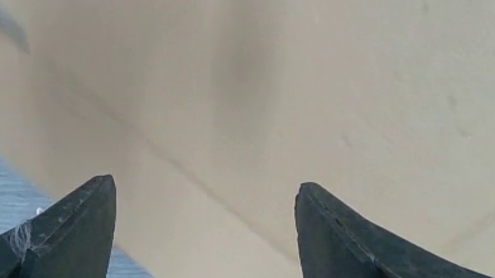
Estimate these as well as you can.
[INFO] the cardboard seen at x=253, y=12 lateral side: right
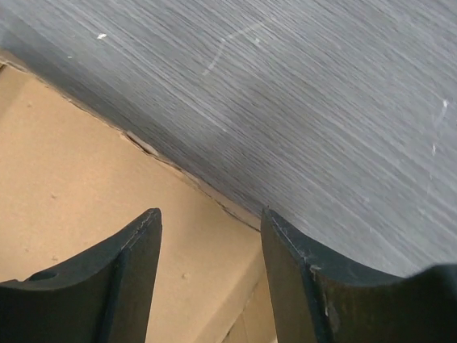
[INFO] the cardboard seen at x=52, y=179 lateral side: left
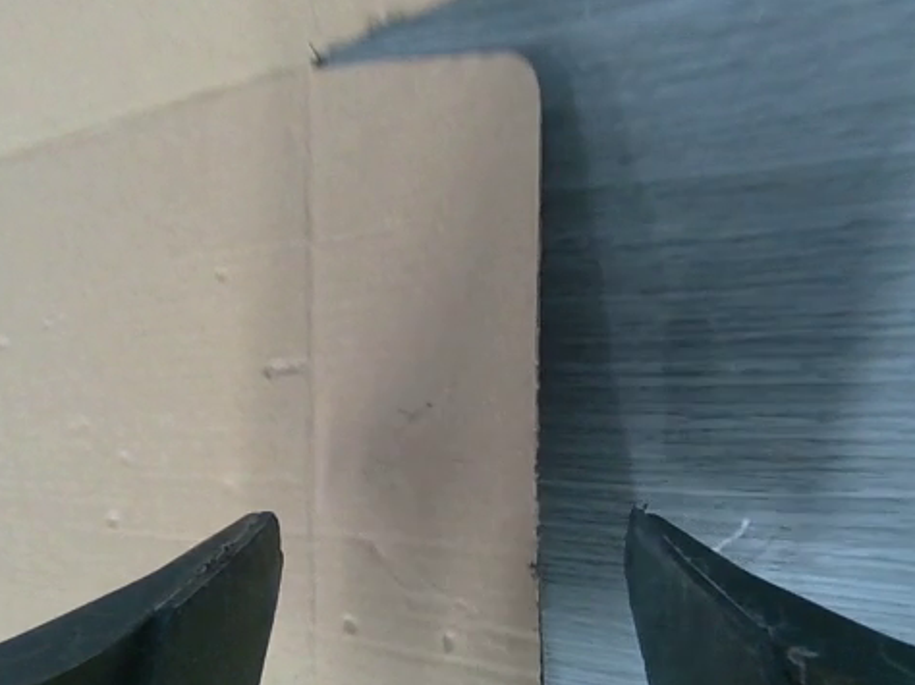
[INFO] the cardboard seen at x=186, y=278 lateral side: left
